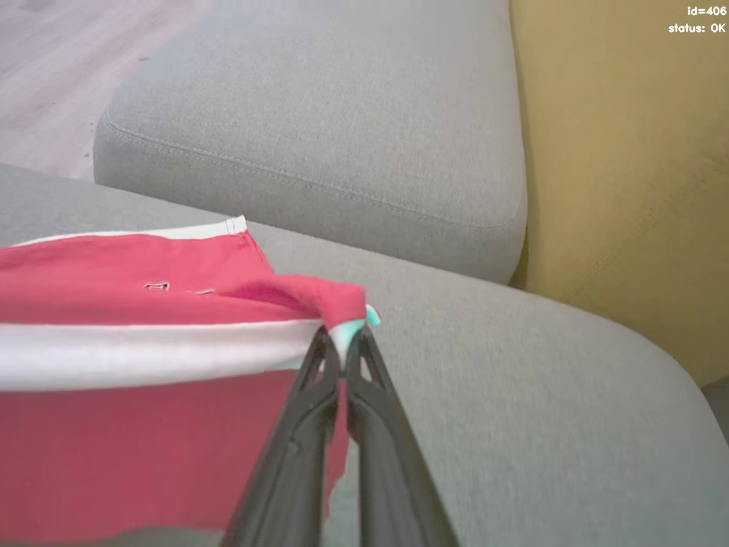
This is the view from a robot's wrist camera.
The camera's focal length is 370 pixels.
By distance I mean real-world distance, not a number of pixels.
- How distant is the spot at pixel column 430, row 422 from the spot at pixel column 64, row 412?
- 20.1 centimetres.
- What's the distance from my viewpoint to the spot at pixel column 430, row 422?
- 23.4 centimetres.
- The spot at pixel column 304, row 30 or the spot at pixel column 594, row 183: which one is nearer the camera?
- The spot at pixel column 594, row 183.
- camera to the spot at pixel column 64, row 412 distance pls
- 16.2 centimetres.
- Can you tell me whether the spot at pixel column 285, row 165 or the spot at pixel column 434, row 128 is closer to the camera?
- The spot at pixel column 285, row 165.
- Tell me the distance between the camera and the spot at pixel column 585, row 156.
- 47.1 centimetres.
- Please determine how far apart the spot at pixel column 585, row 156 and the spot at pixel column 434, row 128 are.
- 18.1 centimetres.
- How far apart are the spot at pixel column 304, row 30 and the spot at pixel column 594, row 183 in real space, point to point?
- 45.8 centimetres.
